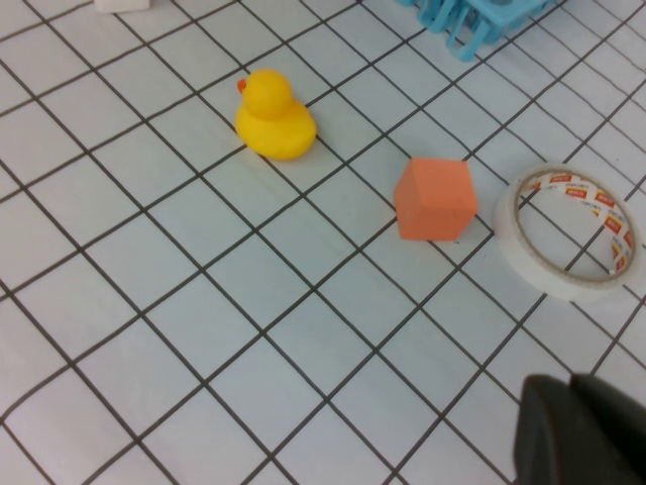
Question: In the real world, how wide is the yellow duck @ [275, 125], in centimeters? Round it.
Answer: About 4 centimeters.

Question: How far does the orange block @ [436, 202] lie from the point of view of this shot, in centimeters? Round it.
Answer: It's about 35 centimeters away.

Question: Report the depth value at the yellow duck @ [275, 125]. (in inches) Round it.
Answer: Roughly 14 inches.

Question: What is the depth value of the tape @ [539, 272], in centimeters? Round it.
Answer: Depth: 37 centimeters.

